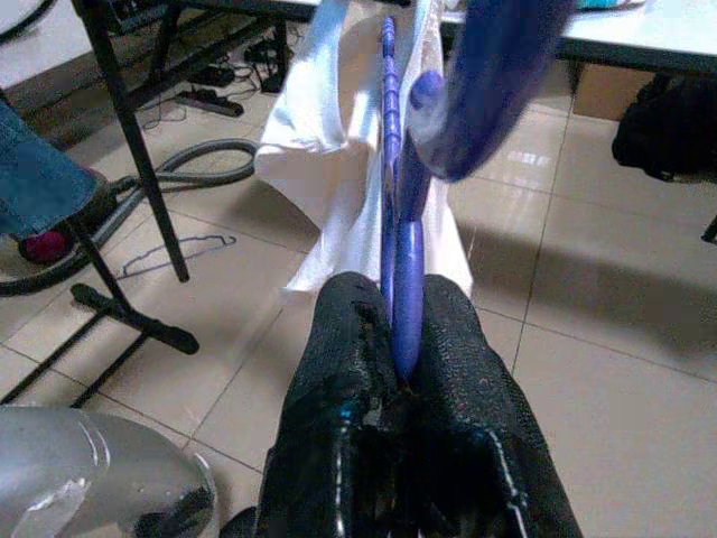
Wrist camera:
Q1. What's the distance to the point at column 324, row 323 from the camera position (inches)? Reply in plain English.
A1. From the lens, the point at column 324, row 323 is about 2.8in away.

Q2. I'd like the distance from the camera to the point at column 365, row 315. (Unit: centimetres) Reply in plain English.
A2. From the viewpoint of this photo, the point at column 365, row 315 is 7.1cm away.

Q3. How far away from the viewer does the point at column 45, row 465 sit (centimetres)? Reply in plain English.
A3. The point at column 45, row 465 is at a depth of 32.0cm.

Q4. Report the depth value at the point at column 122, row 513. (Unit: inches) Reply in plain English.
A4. The depth of the point at column 122, row 513 is 15.6in.

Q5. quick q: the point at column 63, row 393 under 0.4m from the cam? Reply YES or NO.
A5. NO

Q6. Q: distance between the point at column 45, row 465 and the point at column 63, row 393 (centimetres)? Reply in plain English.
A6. Taking depth into account, the point at column 45, row 465 and the point at column 63, row 393 are 72.3cm apart.

